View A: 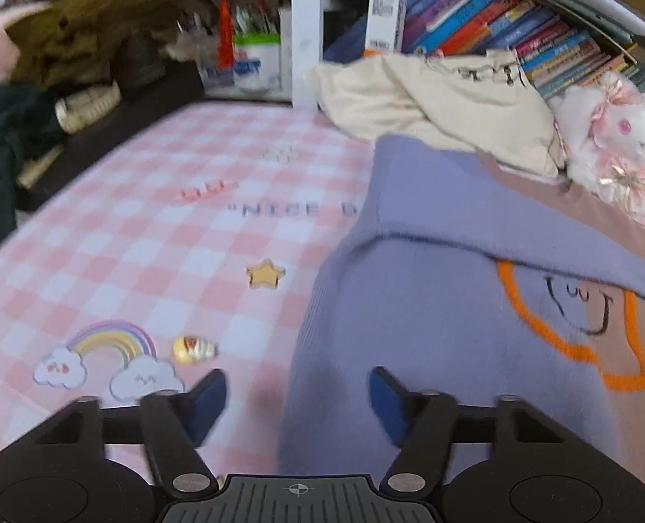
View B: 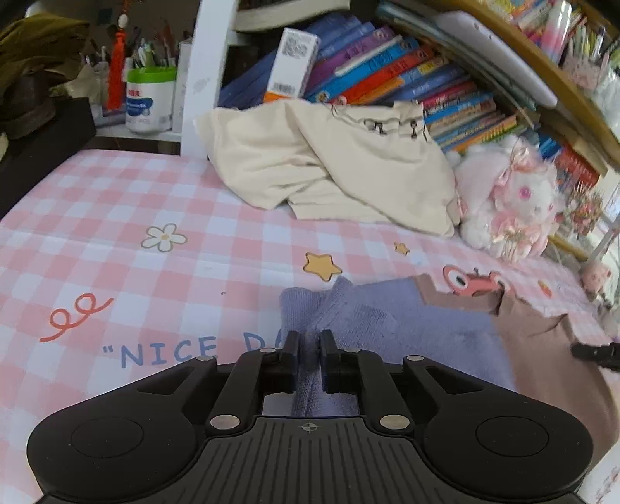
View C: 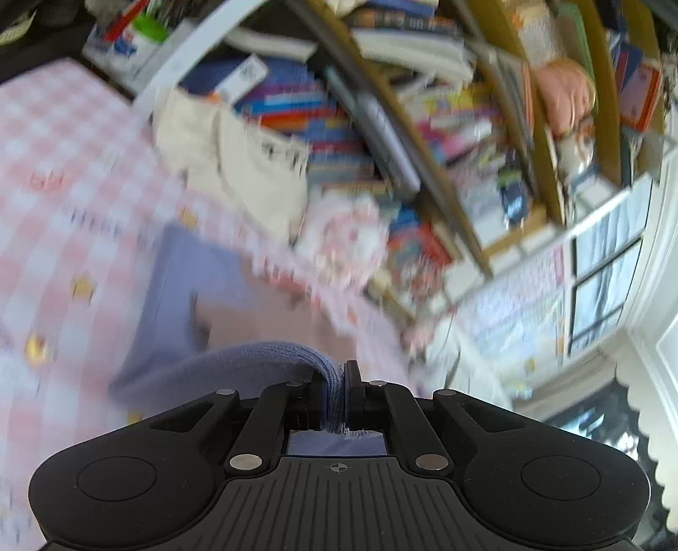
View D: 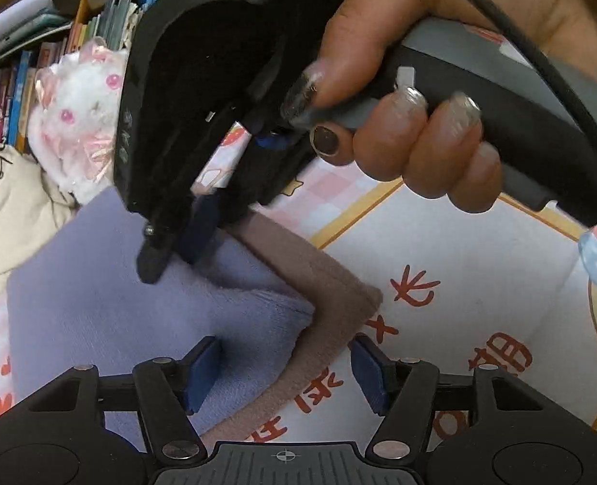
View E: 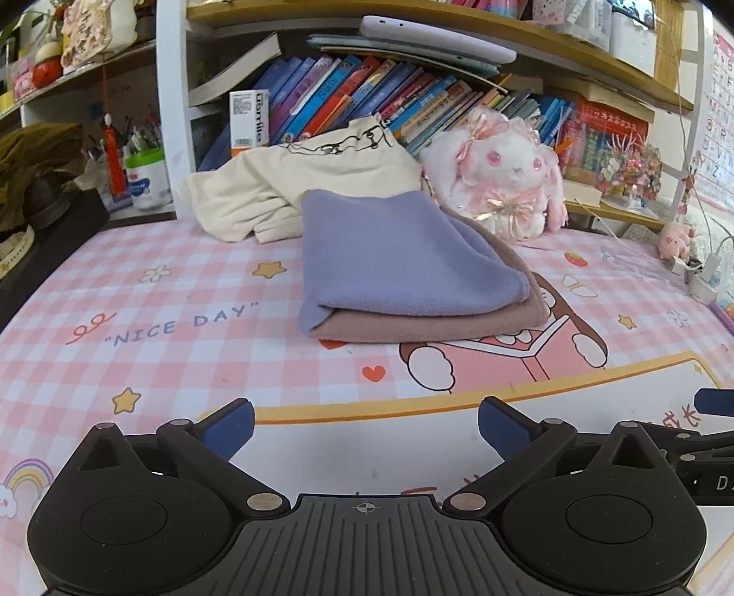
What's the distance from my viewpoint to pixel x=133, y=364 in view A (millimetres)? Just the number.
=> 178
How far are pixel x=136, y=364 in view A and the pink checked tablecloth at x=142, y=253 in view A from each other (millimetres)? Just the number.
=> 98
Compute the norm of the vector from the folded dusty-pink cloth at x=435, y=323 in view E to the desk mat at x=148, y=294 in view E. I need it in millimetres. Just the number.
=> 283
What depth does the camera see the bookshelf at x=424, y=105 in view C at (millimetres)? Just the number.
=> 563
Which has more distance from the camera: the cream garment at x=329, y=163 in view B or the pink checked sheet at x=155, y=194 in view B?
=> cream garment
